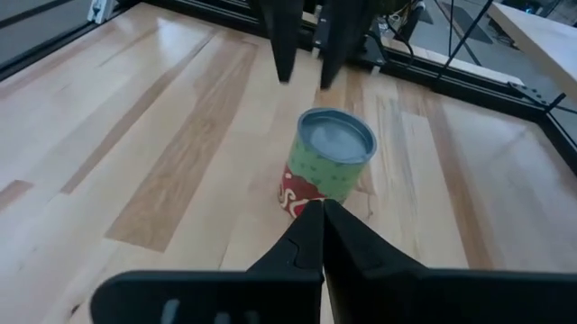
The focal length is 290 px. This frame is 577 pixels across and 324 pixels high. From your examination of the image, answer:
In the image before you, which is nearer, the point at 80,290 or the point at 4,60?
the point at 80,290

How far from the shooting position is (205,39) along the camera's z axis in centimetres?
45.7

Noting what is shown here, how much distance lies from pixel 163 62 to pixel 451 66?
500mm

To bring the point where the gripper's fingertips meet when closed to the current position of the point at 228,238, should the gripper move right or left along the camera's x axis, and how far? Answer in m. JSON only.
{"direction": "left", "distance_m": 0.062}

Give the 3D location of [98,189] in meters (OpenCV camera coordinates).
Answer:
(-0.162, 0.023, 0.242)

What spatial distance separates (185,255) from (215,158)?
0.341ft

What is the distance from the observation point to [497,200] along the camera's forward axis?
0.346 meters

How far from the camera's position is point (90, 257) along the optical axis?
0.205 m

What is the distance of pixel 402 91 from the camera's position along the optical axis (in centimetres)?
48.2

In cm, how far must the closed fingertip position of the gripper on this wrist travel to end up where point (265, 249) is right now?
14.4

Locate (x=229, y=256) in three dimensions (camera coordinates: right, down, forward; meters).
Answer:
(-0.049, 0.074, 0.229)

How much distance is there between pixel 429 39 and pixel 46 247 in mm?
3093

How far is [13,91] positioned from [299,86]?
1.064 feet

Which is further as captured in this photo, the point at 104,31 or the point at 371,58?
the point at 371,58

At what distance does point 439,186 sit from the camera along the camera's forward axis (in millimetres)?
340

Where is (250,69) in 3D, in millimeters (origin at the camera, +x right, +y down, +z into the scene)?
(-61, -134, 423)

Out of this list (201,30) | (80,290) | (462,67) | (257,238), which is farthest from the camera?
(462,67)

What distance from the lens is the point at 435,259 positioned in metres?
0.270

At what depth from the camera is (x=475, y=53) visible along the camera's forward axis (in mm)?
2413

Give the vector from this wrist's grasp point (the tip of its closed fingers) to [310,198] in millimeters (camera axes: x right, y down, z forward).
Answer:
(5, 12, 133)

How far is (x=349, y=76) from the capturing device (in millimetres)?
475

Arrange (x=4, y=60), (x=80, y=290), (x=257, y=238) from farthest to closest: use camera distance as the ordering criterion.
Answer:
(x=4, y=60) → (x=257, y=238) → (x=80, y=290)

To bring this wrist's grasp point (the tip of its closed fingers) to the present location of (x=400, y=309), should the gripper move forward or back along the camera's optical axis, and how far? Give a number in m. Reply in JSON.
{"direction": "back", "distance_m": 0.066}

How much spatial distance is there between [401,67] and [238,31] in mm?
288

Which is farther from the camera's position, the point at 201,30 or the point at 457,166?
the point at 201,30

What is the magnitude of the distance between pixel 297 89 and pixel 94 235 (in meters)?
0.299

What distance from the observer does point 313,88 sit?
0.424m
